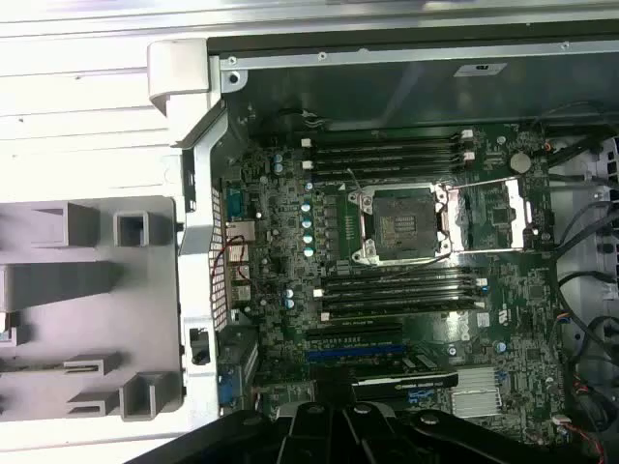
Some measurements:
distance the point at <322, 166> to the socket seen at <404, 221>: 9.2cm.
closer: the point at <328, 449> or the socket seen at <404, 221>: The point at <328, 449>.
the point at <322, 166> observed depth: 35.6cm.
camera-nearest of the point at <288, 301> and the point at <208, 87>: The point at <208, 87>.
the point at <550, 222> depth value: 36.0cm.
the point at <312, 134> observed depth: 35.8cm.
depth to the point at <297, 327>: 35.4cm.
